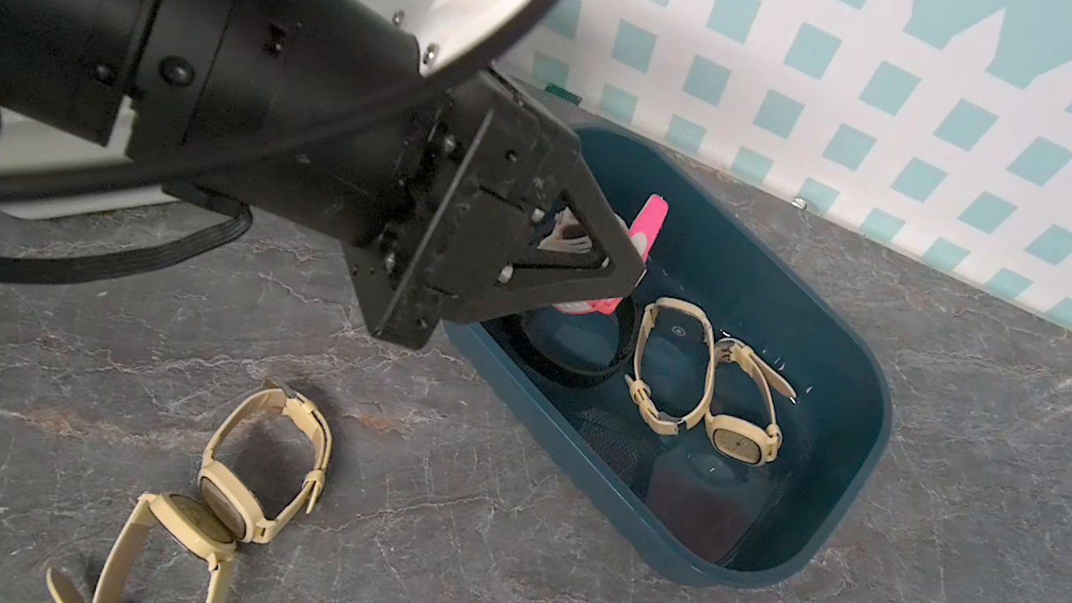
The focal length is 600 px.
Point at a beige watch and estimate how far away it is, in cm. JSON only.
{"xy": [664, 424], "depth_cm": 32.6}
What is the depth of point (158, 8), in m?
0.124
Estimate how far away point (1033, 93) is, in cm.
40.7
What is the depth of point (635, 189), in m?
0.379
